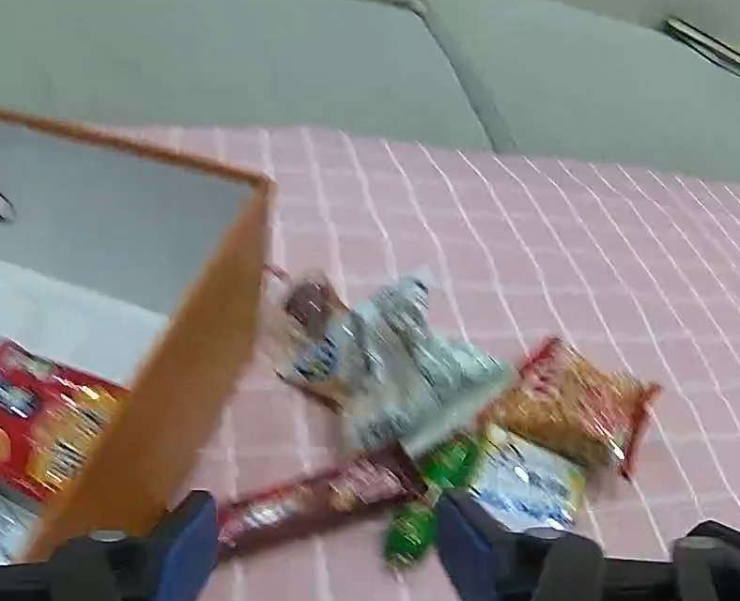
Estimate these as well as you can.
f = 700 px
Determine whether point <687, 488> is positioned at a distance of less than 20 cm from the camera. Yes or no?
no
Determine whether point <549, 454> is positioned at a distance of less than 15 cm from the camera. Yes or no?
no
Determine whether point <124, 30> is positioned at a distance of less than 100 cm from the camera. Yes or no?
yes
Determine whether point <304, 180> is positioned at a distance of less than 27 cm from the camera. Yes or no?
no
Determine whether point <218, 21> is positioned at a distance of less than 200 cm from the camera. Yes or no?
yes
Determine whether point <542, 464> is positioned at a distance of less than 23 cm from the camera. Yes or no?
no
